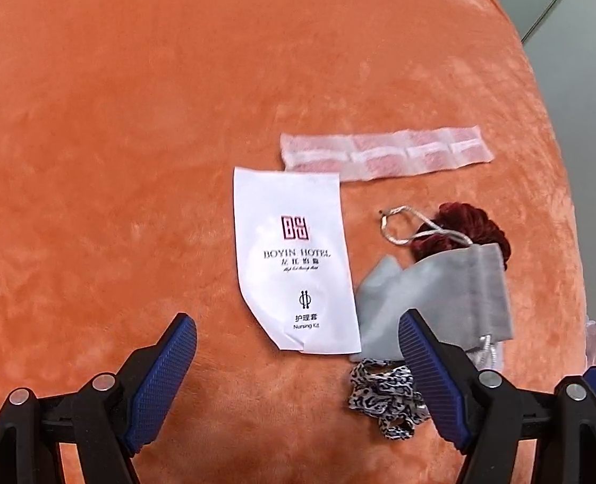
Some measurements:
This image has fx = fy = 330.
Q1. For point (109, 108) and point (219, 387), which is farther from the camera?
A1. point (109, 108)

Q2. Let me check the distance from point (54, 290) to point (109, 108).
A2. about 126 mm

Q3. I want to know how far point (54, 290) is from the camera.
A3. about 142 mm

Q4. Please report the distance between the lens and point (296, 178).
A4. about 202 mm

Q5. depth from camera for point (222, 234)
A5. about 182 mm

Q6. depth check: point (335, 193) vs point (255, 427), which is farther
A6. point (335, 193)

